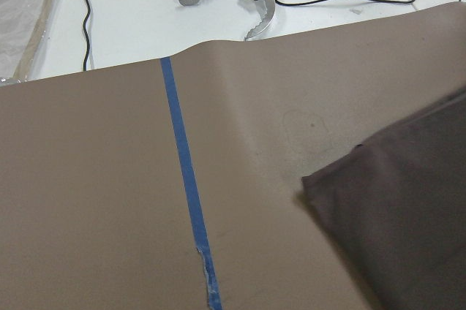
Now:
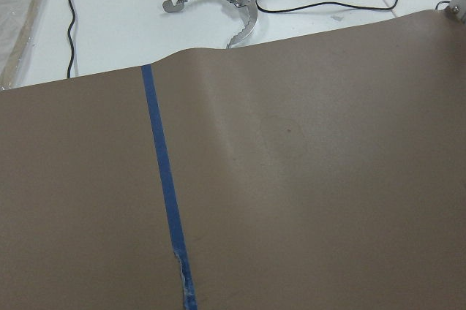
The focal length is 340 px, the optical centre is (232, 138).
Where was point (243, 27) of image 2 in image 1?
[261, 20]
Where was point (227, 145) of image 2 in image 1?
[249, 139]
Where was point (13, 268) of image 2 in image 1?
[34, 262]
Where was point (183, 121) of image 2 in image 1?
[203, 114]
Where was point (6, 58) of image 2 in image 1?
[22, 51]
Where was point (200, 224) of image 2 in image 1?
[223, 220]
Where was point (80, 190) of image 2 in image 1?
[101, 184]
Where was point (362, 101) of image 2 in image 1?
[388, 95]
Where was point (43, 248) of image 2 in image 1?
[64, 243]
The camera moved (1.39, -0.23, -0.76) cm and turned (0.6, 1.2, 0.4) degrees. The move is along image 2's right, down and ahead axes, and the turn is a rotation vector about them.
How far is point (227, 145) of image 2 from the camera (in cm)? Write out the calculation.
Same point in image 1: (249, 139)
Lens distortion: small
Corrected for the turn = (249, 139) rotated by (-0.6, -1.2, -0.4) degrees = (242, 142)
Shift in x = 242 − 227 = 15 px
Pixels from centre = 242 − 232 = 10 px
Depth = (focal length × move right − pixels from centre × move ahead) ÷ shift = (340 × 1.39 − 10 × (-0.76)) ÷ 15 = (472.6 − (-7.6)) ÷ 15 = 480.2 ÷ 15 = 32.0 cm
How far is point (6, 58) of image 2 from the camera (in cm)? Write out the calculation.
Same point in image 1: (22, 51)
Lens distortion: small
Corrected for the turn = (22, 51) rotated by (-0.6, -1.2, -0.4) degrees = (12, 55)
Shift in x = 12 − 6 = 6 px, too small to triangulate
Depth ≈ 48.9 cm
